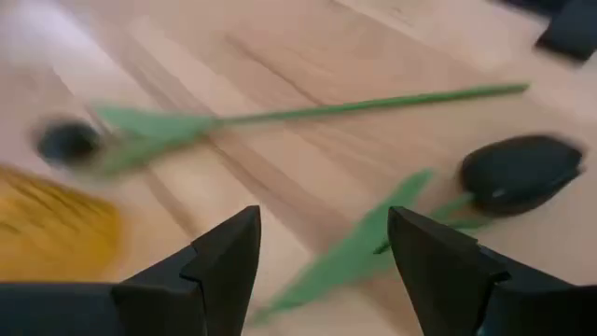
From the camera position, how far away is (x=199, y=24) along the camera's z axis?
9.77 inches

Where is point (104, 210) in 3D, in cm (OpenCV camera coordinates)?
(-13.2, 2.6, 20.1)

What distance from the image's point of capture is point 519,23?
168mm

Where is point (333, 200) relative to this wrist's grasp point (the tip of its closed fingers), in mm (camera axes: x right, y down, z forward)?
(8, -3, 61)

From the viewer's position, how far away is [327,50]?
202 mm

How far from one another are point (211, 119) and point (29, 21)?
29.8 cm

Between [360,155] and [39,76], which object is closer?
[360,155]

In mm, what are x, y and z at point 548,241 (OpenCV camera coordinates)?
(112, 32, 135)

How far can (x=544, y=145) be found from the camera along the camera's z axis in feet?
0.401

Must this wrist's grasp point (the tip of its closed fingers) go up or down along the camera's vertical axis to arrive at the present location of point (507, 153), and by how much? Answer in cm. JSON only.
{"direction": "up", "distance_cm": 2.6}

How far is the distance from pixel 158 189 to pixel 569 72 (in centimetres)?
25.2

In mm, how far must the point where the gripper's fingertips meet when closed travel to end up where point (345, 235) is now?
57

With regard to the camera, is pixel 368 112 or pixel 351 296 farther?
pixel 368 112

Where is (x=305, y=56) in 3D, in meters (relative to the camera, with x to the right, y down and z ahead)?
(0.003, -0.078, 0.206)

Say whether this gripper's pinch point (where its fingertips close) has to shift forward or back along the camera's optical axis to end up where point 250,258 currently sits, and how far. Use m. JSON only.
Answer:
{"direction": "back", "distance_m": 0.025}

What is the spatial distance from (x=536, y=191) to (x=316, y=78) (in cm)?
13.4

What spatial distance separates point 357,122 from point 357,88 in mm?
24

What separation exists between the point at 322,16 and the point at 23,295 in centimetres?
22.1

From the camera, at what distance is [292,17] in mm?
220

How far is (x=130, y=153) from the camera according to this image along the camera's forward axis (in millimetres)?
219

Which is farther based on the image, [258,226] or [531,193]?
[531,193]

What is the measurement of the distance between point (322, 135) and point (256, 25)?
0.109 meters

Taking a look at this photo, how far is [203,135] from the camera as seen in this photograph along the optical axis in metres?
0.213

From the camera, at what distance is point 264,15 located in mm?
229

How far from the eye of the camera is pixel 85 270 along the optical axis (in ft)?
0.617

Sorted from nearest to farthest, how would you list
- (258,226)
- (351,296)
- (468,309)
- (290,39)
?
(468,309)
(258,226)
(351,296)
(290,39)

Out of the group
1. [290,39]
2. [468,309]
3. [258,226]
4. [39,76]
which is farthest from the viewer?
[39,76]
